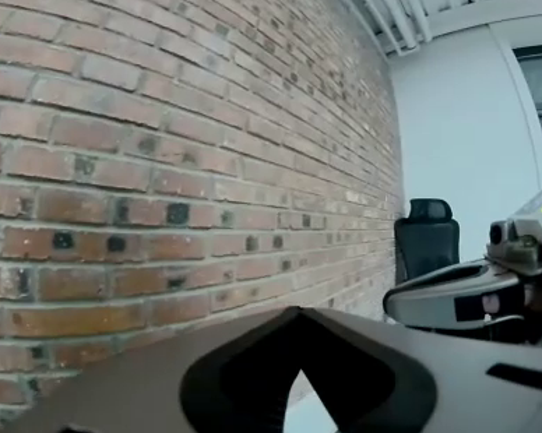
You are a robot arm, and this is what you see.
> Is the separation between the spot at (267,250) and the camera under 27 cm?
no
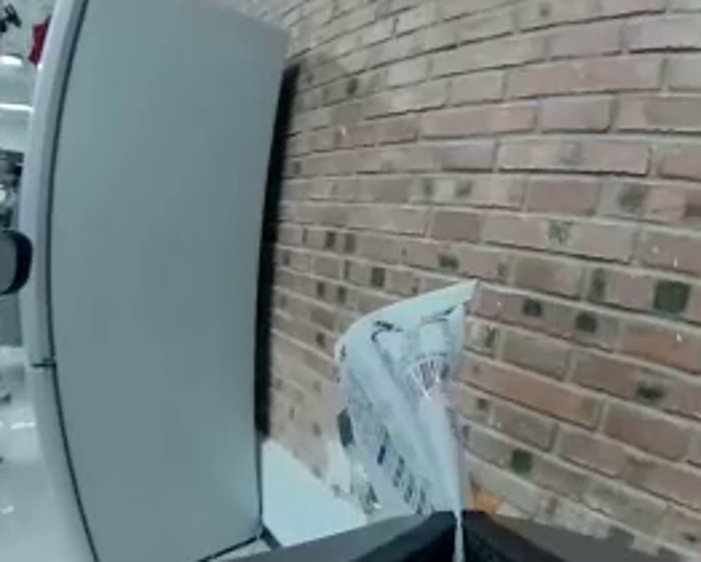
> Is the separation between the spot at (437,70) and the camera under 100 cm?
yes
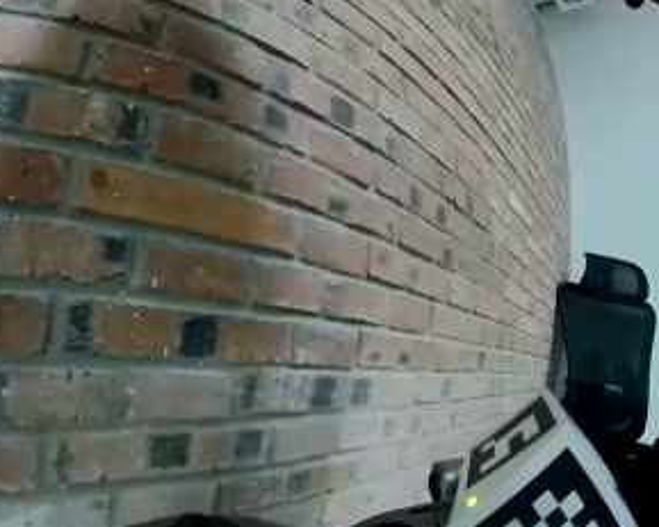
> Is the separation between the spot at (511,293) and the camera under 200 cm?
yes
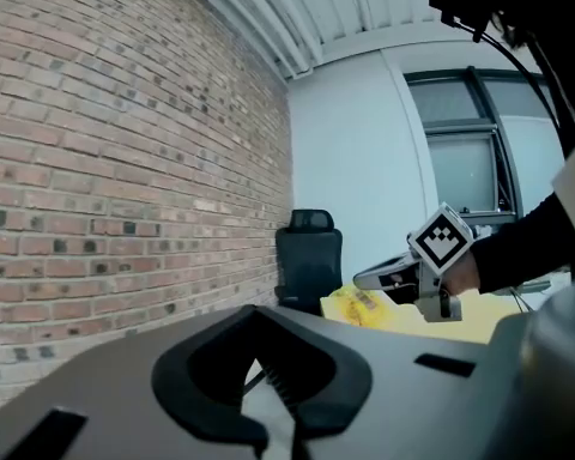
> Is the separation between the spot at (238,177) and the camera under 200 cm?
yes
